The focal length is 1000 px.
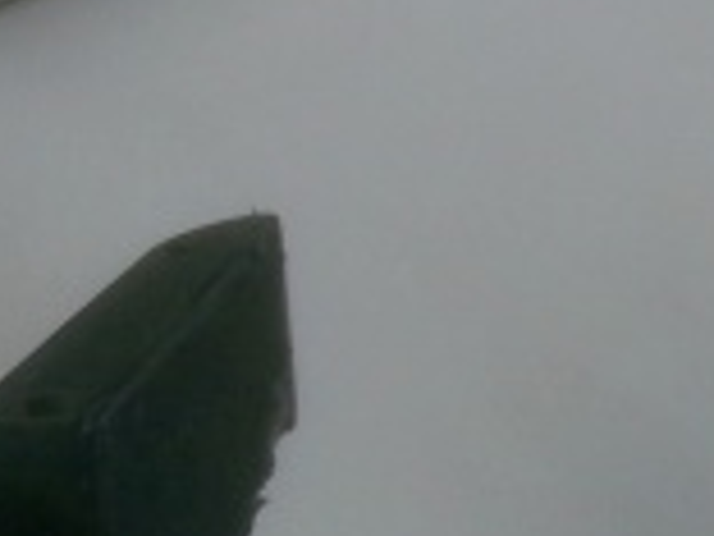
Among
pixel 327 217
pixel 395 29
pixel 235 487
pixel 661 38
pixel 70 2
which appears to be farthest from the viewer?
pixel 70 2

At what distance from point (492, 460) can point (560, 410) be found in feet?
0.07

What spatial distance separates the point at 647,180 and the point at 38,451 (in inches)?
8.96

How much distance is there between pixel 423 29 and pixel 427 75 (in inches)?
1.03

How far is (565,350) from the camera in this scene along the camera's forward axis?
24.0 cm

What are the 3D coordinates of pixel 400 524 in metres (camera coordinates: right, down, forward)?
(0.010, 0.055, 0.221)

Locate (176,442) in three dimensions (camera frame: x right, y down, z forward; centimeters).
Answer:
(-1.3, 1.3, 8.0)

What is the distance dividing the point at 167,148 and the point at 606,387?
0.16 meters

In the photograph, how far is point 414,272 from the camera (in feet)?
0.87

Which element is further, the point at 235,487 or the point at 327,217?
the point at 327,217

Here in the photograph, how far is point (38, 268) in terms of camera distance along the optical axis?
0.29 m

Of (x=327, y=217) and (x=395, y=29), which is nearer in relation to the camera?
(x=327, y=217)

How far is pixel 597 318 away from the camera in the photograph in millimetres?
244

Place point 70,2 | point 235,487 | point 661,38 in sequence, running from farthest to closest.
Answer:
1. point 70,2
2. point 661,38
3. point 235,487

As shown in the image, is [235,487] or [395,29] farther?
[395,29]

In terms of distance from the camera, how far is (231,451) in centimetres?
8.9

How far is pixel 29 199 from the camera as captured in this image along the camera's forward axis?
312 millimetres

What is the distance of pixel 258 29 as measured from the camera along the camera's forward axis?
0.35 m

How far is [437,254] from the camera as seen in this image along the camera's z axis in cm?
26.9

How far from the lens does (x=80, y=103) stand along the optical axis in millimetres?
340

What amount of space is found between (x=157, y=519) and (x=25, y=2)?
0.34 metres

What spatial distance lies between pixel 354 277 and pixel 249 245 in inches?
6.92

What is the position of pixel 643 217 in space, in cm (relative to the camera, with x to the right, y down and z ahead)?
(7.8, -1.4, 26.3)
